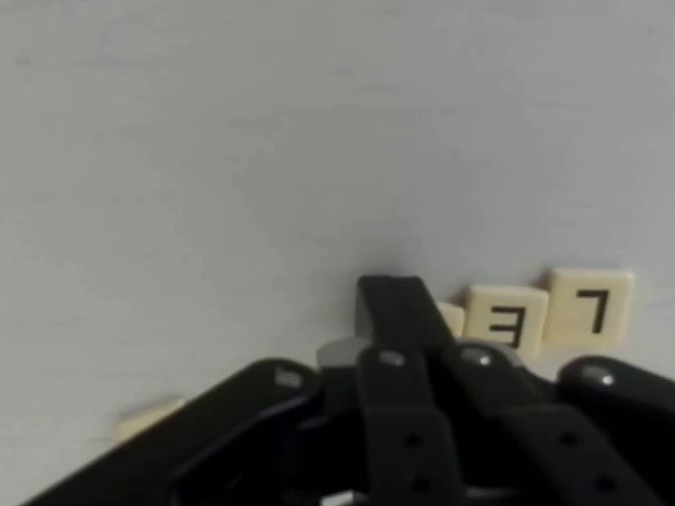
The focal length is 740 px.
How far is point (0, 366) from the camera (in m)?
0.182
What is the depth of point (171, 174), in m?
0.164
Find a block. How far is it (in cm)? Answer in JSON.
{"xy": [587, 319], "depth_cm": 17.6}
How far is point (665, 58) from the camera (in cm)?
15.4
